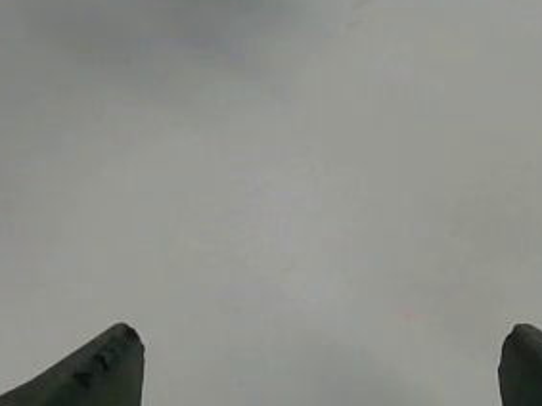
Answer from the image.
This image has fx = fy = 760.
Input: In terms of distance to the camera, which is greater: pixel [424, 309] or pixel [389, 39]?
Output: pixel [389, 39]
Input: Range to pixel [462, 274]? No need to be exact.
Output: 37 cm
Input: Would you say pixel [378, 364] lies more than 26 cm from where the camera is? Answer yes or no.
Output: yes
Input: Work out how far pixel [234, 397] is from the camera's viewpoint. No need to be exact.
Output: 39 cm
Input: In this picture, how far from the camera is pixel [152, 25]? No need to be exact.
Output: 53 cm
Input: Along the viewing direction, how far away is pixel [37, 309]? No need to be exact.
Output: 46 cm
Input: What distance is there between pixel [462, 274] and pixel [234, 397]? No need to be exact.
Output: 13 cm
